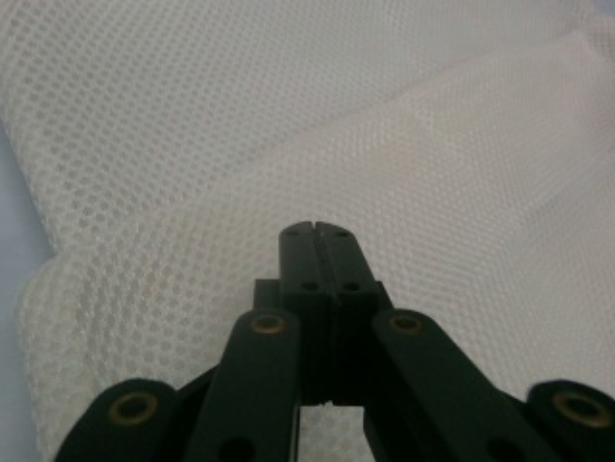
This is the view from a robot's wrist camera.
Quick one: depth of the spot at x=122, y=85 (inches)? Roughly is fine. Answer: About 6 inches
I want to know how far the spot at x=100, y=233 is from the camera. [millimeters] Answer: About 109 millimeters
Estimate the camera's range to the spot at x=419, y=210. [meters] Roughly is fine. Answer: About 0.19 meters
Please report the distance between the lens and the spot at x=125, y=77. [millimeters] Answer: About 151 millimeters
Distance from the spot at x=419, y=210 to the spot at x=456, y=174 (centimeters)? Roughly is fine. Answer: About 3 centimeters
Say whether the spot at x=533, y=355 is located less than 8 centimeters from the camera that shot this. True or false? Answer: False
